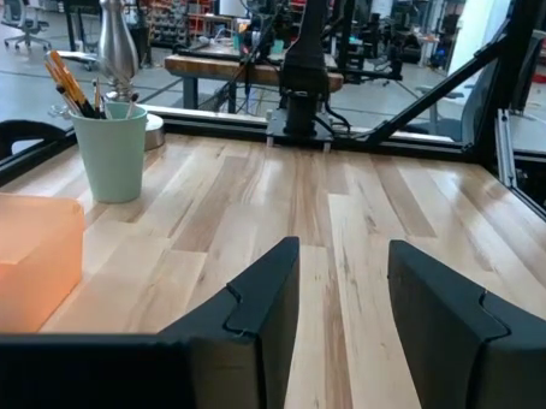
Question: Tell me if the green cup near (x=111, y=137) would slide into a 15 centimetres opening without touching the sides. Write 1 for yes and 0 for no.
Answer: 1

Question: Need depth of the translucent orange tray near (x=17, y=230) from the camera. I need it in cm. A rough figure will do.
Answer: Approx. 34 centimetres.

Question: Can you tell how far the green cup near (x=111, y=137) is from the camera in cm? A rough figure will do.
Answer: Approx. 43 centimetres.

